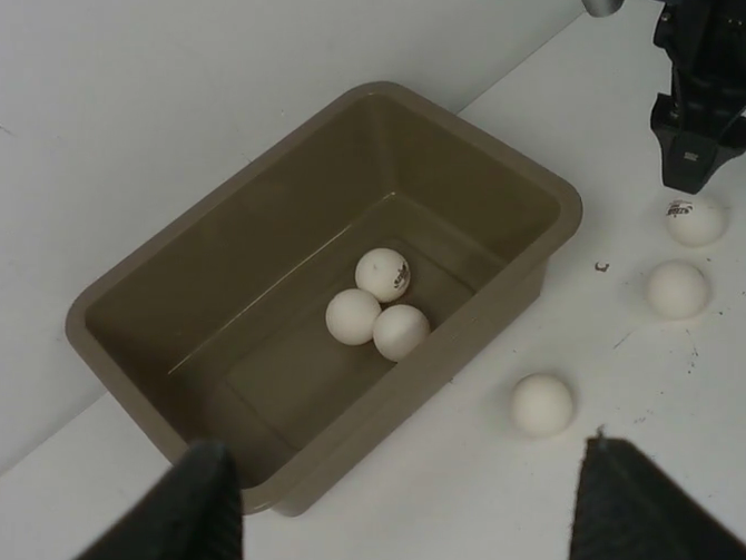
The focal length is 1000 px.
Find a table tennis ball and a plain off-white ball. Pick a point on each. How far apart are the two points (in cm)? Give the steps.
Table tennis ball: pixel (678, 292), depth ~ 65.5 cm
Plain off-white ball: pixel (540, 411), depth ~ 62.0 cm
Difference in the image plane ~ 11.9 cm
Depth difference = 65.5 - 62.0 = 3.5 cm
Total distance = sqrt(difference in the image plane**2 + depth difference**2) = sqrt(11.9**2 + 3.5**2) = 12.4 cm
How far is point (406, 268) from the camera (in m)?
0.726
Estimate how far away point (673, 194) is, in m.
0.748
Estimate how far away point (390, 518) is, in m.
0.632
